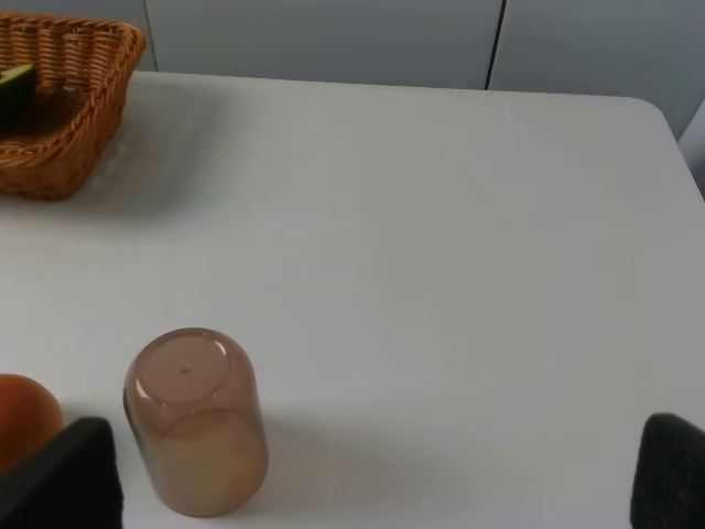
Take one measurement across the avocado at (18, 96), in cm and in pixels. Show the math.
Physical span ≈ 4.4 cm
Opposite edges: (18, 66), (18, 115)
Span in the image = 115 − 66 = 49 px
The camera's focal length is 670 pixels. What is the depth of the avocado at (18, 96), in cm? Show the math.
Depth = focal length × physical span ÷ span in the image = 670 × 4.4 ÷ 49 = 60.2 cm
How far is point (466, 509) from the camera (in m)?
0.379
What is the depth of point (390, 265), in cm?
50.7
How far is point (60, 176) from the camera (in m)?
0.512
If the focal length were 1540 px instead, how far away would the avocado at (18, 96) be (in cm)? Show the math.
Depth = focal length × physical span ÷ span in the image = 1540 × 4.4 ÷ 49 = 138.3 cm
